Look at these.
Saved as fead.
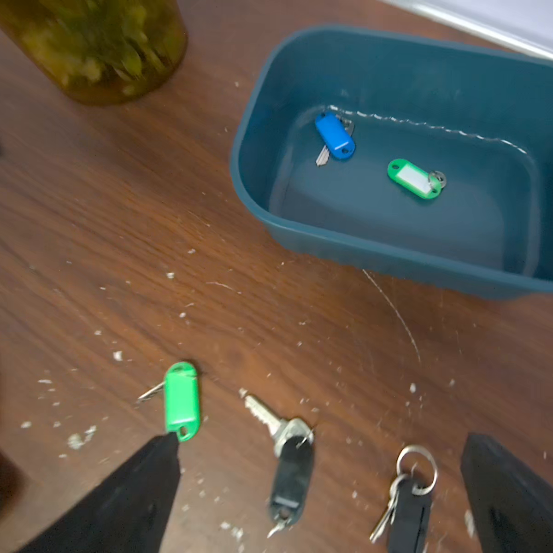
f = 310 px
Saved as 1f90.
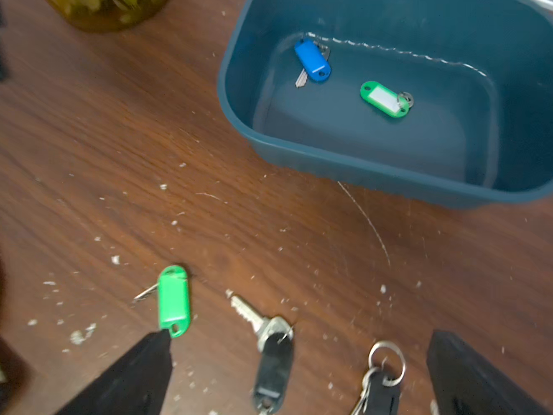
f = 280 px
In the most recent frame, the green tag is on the left.
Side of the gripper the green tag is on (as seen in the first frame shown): left
